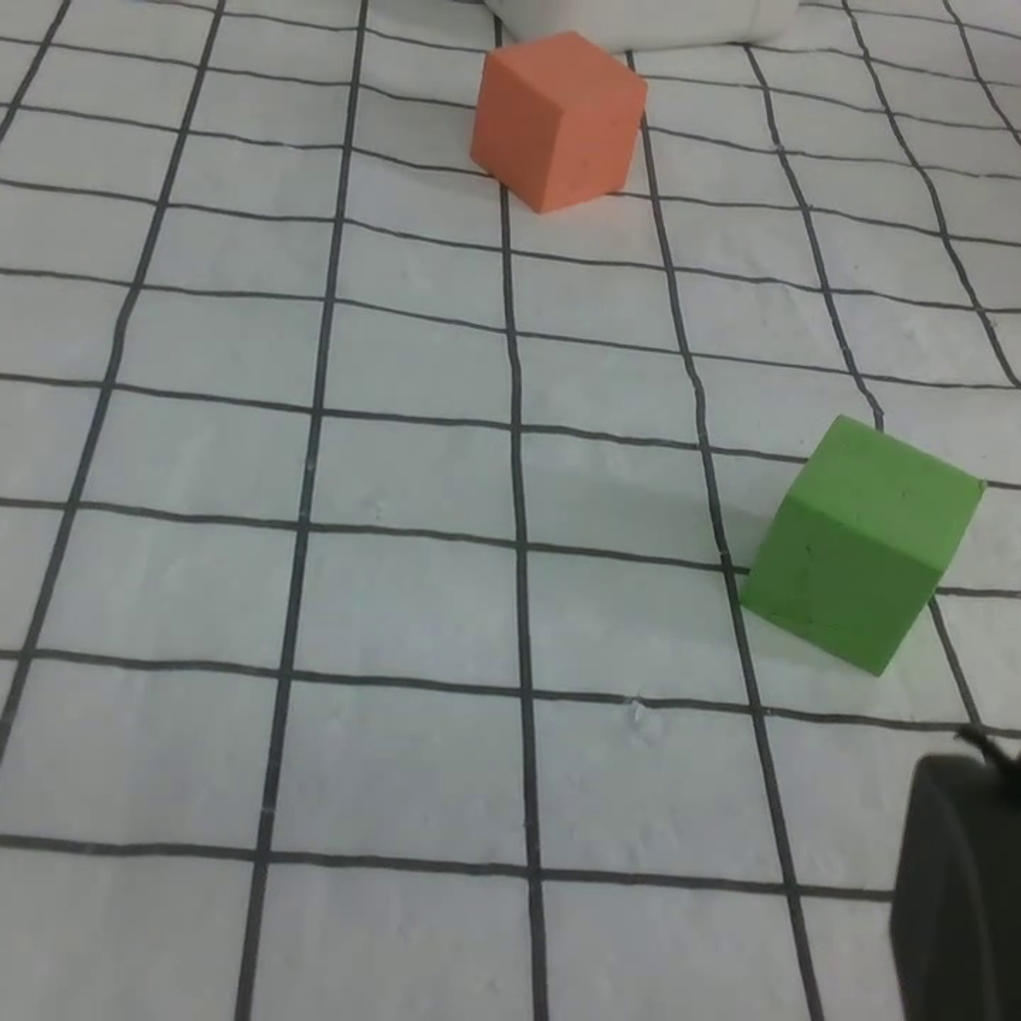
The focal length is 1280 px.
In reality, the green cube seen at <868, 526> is 0.034 meters wide.
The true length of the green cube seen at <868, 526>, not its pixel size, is 0.048 meters.
